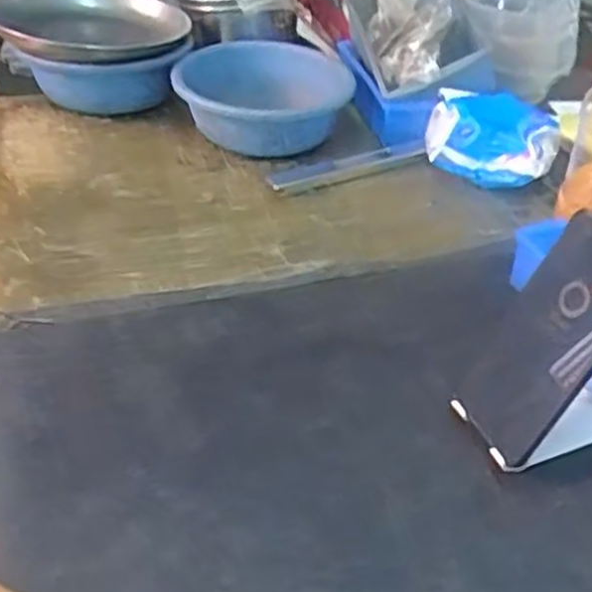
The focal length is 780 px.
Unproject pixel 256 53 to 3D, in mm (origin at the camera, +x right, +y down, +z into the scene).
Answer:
(-48, -307, 1004)

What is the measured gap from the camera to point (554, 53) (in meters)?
0.973

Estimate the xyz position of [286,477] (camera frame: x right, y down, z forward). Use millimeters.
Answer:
(-6, 122, 529)

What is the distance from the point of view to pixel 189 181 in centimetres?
85.5

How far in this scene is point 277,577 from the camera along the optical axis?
465mm

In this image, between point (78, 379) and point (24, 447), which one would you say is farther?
point (78, 379)

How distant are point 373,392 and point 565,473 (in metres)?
0.150

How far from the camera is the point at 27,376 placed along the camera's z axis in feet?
1.984

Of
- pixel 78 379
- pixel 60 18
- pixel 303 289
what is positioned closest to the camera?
pixel 78 379

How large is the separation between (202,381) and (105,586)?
0.556ft

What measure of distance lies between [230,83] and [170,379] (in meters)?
0.490

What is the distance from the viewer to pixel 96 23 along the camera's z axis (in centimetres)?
108.6

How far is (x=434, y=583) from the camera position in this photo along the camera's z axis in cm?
45.1

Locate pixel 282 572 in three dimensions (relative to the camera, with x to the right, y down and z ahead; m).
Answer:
(-0.008, 0.164, 0.468)

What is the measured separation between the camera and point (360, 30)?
1.043 metres

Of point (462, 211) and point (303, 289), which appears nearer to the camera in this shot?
point (303, 289)

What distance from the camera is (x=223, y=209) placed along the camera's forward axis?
805 millimetres

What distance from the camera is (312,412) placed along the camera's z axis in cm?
57.2

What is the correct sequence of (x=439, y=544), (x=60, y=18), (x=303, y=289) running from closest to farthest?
(x=439, y=544) < (x=303, y=289) < (x=60, y=18)

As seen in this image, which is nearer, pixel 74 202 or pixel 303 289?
pixel 303 289

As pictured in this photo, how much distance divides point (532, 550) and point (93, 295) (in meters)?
0.420

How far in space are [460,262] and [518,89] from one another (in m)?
0.357

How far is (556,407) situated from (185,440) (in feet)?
0.822
